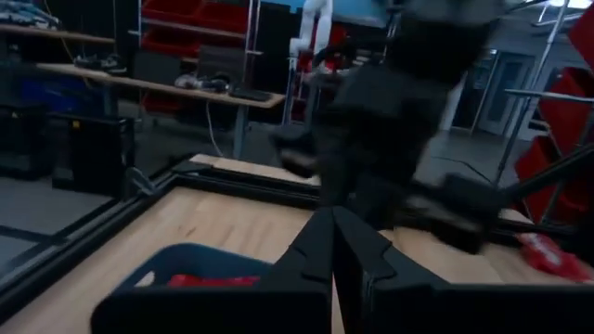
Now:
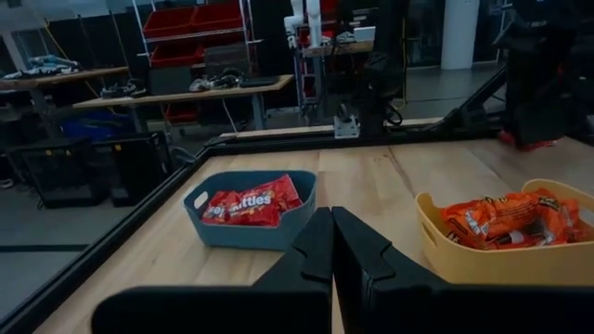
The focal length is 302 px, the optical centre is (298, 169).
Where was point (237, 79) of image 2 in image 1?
[227, 86]
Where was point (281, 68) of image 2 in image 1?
[275, 85]
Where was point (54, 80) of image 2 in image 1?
[25, 32]
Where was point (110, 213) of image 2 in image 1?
[46, 197]
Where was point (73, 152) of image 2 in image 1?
[22, 116]
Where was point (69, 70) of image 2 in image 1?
[45, 25]
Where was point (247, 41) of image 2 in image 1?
[247, 50]
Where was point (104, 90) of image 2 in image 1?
[79, 58]
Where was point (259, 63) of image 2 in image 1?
[253, 75]
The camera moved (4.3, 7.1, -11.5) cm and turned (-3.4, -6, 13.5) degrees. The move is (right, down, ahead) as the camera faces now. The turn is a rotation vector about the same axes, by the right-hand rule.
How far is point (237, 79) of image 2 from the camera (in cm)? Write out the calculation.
In image 1: (227, 86)
Lens distortion: small
Without the rotation = (227, 86) rotated by (3.4, 6, -13.5) degrees = (239, 84)
Shift in y = 84 − 79 = 5 px, too small to triangulate
Depth ≈ 247.7 cm
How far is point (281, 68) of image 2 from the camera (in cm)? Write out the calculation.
In image 1: (275, 85)
Lens distortion: small
Without the rotation = (275, 85) rotated by (3.4, 6, -13.5) degrees = (285, 70)
Shift in x = 285 − 281 = 4 px, too small to triangulate
Depth ≈ 337.2 cm
